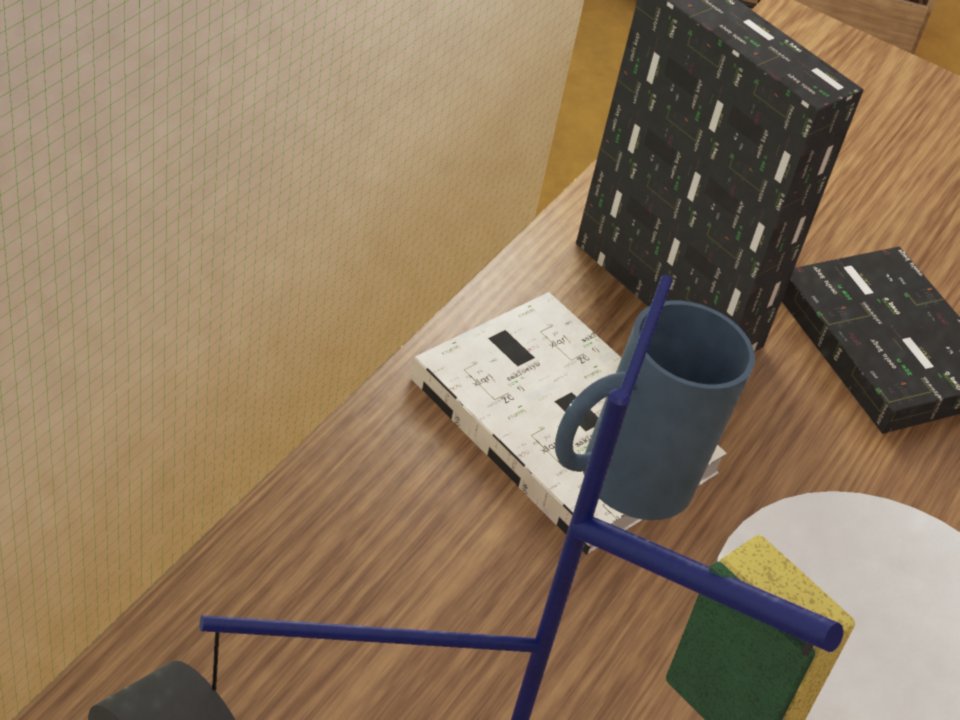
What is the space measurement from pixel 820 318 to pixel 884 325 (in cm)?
5.7

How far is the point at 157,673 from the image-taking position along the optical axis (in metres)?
0.847

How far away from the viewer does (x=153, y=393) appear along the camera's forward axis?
4.854 ft

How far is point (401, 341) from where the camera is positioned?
1985 millimetres

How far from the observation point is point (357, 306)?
5.923 ft

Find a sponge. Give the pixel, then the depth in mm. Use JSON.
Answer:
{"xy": [751, 651], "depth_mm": 721}

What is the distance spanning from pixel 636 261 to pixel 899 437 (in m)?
0.266

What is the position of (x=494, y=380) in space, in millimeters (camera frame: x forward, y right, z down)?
(1268, 12, 16)

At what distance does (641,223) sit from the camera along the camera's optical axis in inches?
53.39

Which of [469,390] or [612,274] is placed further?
[612,274]

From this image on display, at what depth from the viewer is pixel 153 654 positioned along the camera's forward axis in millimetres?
1076

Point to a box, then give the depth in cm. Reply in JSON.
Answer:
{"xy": [882, 334], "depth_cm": 137.1}

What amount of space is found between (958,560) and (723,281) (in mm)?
287

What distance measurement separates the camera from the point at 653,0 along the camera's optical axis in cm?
124.2

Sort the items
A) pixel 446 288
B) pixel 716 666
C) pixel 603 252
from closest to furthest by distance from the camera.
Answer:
pixel 716 666, pixel 603 252, pixel 446 288

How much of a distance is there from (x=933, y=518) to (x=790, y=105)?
1.120 feet

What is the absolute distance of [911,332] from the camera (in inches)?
54.25

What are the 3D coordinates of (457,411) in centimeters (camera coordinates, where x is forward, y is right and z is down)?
(125.4, -1.8, 4.0)

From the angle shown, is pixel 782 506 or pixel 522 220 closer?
pixel 782 506
